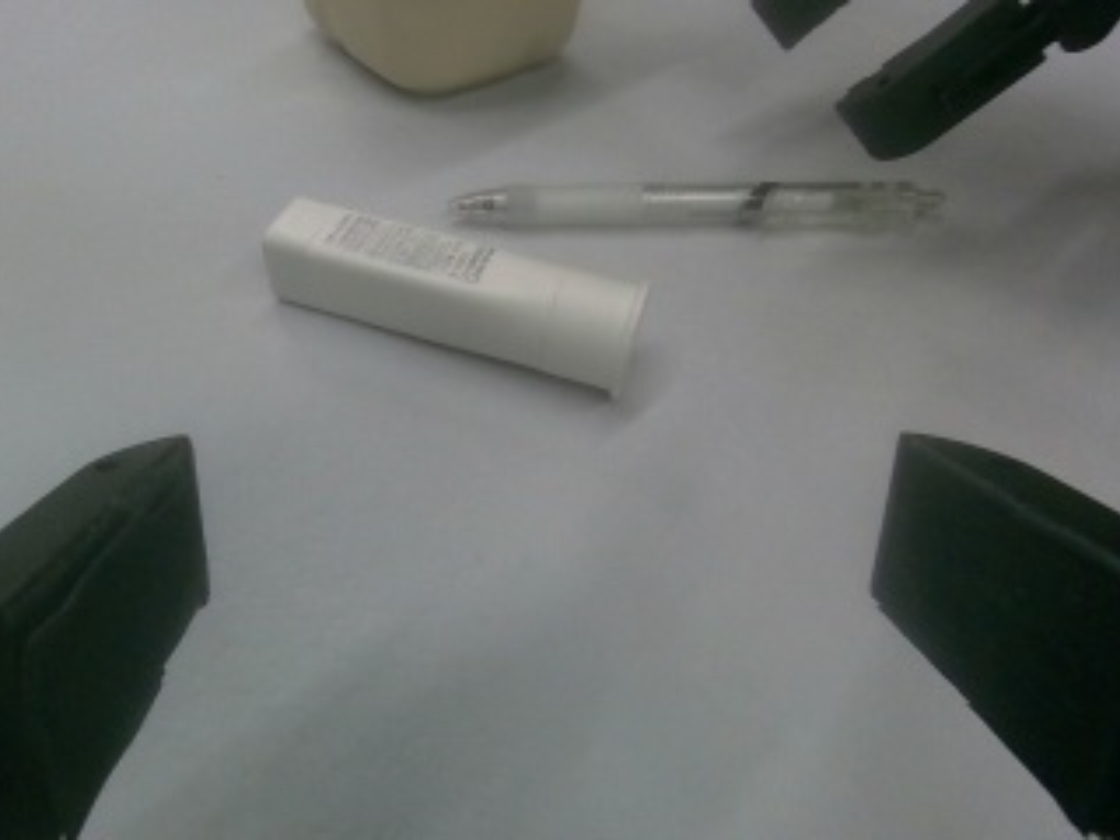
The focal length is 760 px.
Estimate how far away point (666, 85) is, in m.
0.274
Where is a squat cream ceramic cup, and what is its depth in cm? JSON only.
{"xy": [442, 43], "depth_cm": 23.8}
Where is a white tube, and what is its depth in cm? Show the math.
Location: (386, 271)
Opposite edges: (262, 245), (632, 340)
Apparent span = √((632 − 262)² + (340 − 245)²) = 382 px
Real span ≈ 8.8 cm
Depth = focal length × real span ÷ apparent span = 760 × 8.8 ÷ 382 = 17.5 cm
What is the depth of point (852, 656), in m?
0.140
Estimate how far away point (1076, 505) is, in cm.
7.2
